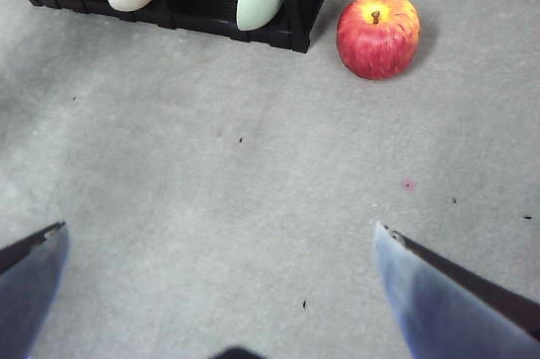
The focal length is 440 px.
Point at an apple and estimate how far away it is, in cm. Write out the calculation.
Pixel: (379, 35)
Edge pixels: (337, 36), (419, 36)
Size in pixels = 419 - 337 = 82 px
Actual size ≈ 6.8 cm
Depth = focal length × actual size / size in pixels = 440 × 6.8 / 82 = 36.5 cm
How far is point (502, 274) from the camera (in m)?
0.331
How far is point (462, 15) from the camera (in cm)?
43.6
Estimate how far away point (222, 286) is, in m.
0.381
